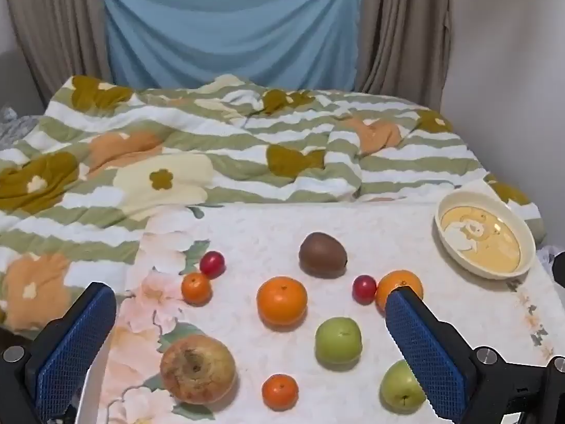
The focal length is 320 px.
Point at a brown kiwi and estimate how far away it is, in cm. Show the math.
Pixel: (322, 254)
Edges: (298, 251), (347, 260)
Apparent span = √((347 - 298)² + (260 - 251)²) = 50 px
Real span ≈ 6.5 cm
Distance = focal length · real span / apparent span = 320 · 6.5 / 50 = 41.6 cm
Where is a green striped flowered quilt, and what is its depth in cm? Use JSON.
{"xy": [161, 168], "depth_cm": 86.6}
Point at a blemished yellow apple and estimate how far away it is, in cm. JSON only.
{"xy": [198, 369], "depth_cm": 26.1}
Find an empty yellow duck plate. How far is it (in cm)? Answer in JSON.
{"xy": [484, 241], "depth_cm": 42.4}
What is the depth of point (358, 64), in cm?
149.3
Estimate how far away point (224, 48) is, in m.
1.521
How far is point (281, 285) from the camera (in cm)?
34.7
